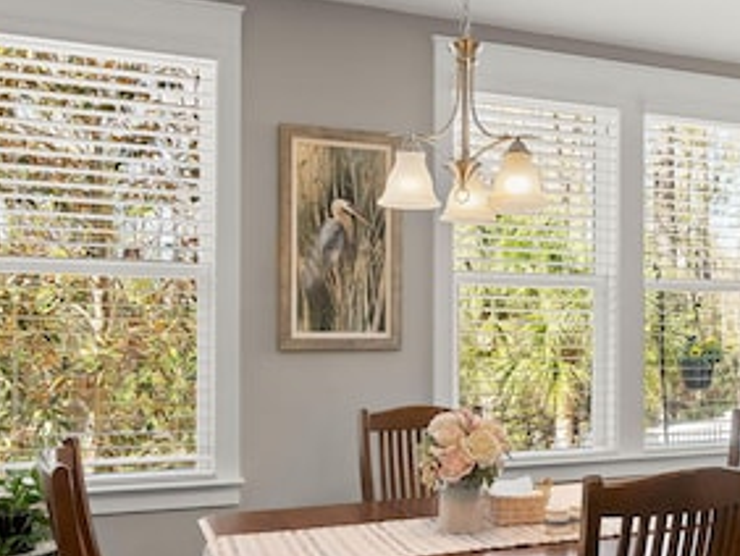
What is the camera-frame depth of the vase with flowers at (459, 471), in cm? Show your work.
Opposite edges: (464, 408), (464, 535)
Actual size across the view ≈ 35.6 cm
Size in the image = 535 - 408 = 127 px
Focal length ≈ 840 px
Depth = focal length · actual size / size in the image = 840 · 35.6 / 127 = 235.5 cm
